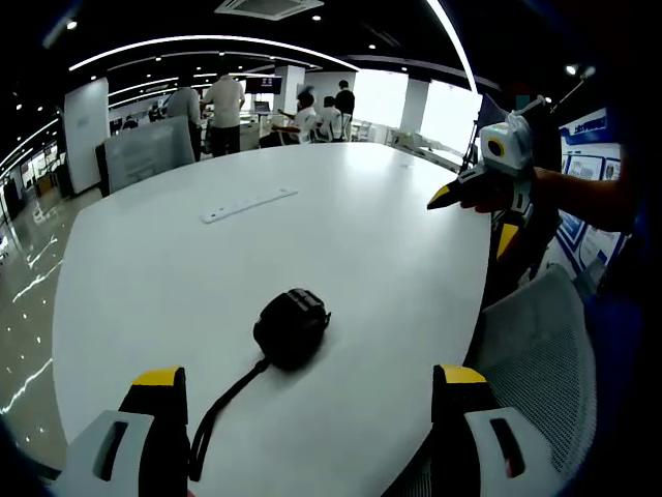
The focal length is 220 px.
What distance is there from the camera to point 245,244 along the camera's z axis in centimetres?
41.0

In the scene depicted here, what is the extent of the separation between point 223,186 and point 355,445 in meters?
0.708

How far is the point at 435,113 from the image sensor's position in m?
3.674

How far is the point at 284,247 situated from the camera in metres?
0.415

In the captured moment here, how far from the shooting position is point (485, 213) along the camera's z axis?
783 mm

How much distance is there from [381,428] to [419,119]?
18.597 ft

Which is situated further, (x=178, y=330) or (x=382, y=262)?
(x=382, y=262)

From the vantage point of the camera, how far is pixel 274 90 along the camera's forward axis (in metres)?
3.038

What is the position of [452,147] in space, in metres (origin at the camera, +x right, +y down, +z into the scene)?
(2.978, -2.548, 3.767)

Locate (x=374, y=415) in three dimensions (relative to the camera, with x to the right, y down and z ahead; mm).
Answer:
(64, 178, 203)

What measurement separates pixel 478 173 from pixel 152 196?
33.68 inches

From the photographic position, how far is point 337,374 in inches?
9.57

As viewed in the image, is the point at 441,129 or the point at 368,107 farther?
the point at 368,107

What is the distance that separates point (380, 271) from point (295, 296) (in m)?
0.215

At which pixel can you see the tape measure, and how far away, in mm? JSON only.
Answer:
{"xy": [292, 326], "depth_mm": 216}

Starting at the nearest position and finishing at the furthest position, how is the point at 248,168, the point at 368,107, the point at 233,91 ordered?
the point at 248,168 < the point at 233,91 < the point at 368,107

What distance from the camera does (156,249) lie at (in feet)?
1.209

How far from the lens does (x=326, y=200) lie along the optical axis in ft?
1.973
